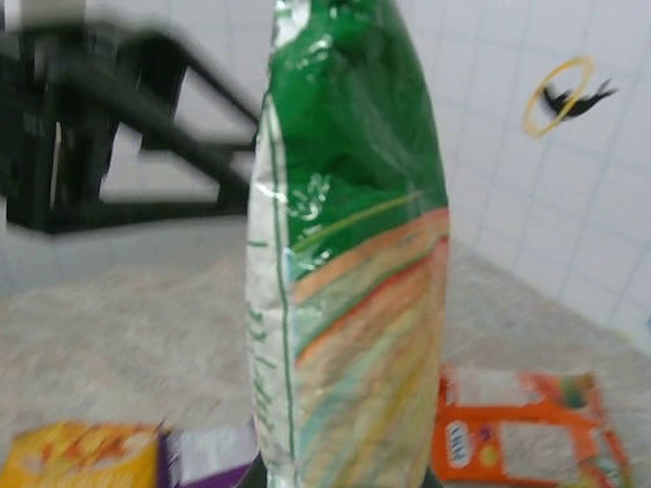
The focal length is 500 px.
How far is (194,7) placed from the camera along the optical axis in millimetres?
668

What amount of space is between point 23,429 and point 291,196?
19.93 inches

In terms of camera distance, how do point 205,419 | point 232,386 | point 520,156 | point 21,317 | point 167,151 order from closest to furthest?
point 167,151 → point 205,419 → point 232,386 → point 21,317 → point 520,156

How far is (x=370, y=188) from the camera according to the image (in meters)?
0.06

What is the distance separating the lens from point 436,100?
773mm

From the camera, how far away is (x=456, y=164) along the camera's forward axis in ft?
2.53

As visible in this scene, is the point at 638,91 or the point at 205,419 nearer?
the point at 205,419

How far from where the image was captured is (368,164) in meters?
0.06

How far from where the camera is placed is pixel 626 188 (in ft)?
1.86

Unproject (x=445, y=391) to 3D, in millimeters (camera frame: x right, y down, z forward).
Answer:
(117, 144, 482)

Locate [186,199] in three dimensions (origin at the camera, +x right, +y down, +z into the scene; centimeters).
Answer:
(-5.4, -1.7, 19.6)

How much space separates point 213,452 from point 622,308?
505 millimetres

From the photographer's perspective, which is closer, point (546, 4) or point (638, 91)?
point (638, 91)

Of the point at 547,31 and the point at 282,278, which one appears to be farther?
the point at 547,31

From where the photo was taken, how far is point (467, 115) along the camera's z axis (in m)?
0.73

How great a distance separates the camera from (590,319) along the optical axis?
64.3 centimetres

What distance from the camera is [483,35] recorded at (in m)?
0.68

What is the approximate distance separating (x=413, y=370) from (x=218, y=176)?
0.464ft

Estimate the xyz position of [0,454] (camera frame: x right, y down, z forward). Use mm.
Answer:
(-283, 183, 426)

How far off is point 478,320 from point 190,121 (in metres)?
0.48

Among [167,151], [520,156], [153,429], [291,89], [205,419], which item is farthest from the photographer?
[520,156]
